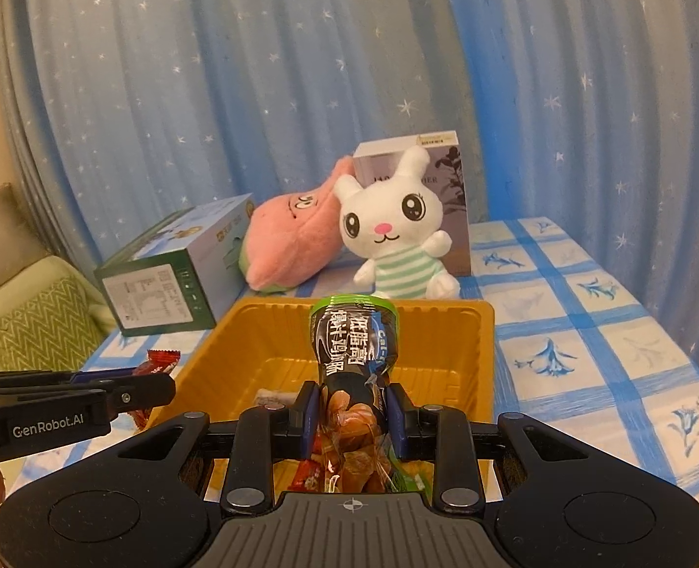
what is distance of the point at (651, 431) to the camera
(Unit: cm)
21.2 centimetres.
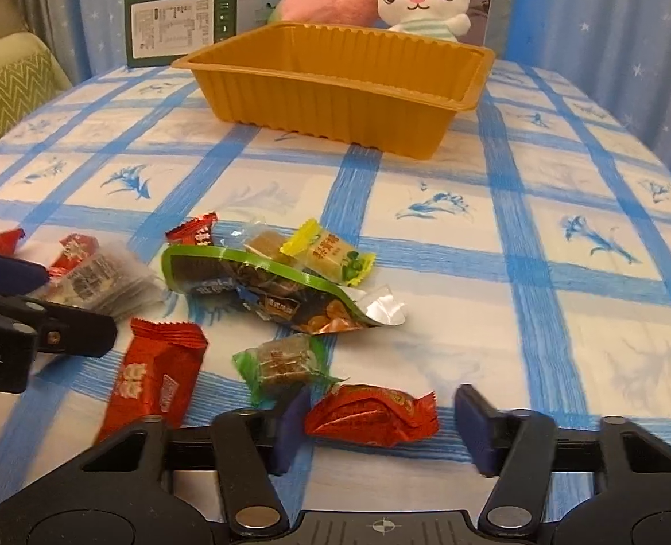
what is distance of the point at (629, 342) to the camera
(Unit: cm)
19.2 centimetres.
